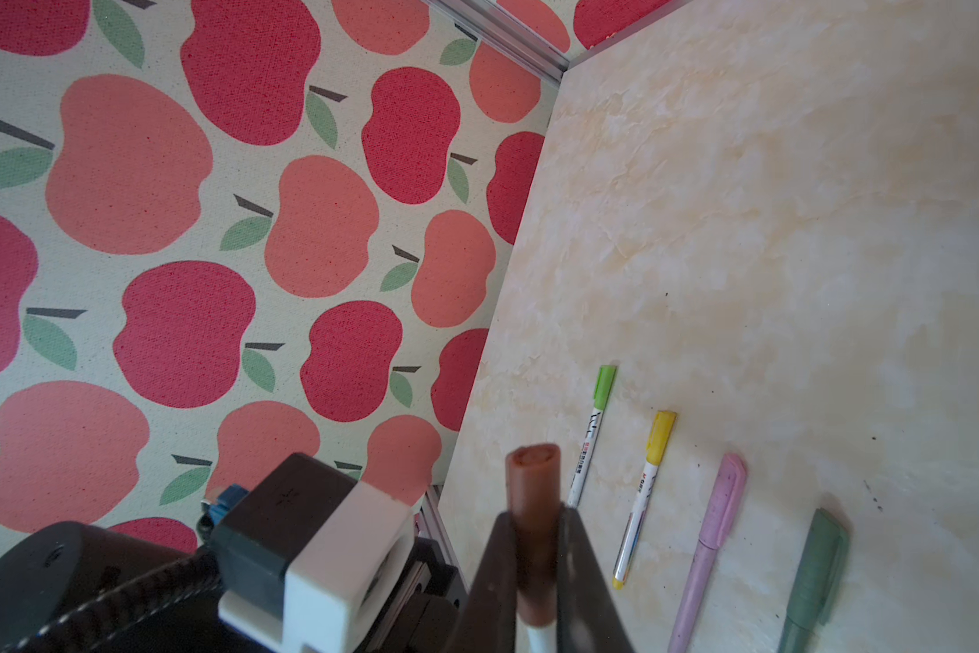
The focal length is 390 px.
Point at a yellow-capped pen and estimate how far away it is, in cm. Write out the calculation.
Position in the image: (663, 422)
Opposite edges: (613, 585), (667, 411)
Size in pixels = √((667 - 613)² + (585 - 411)²) = 182 px
Physical size ≈ 14.1 cm
Depth = focal length × physical size / size in pixels = 390 × 14.1 / 182 = 30.2 cm
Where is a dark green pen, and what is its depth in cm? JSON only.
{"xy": [826, 541], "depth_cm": 20.8}
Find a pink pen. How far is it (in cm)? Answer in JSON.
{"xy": [725, 497], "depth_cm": 25.7}
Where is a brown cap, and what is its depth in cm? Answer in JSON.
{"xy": [535, 461], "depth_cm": 8.7}
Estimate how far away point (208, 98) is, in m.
0.48
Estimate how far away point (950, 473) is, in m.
0.18
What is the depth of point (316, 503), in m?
0.12
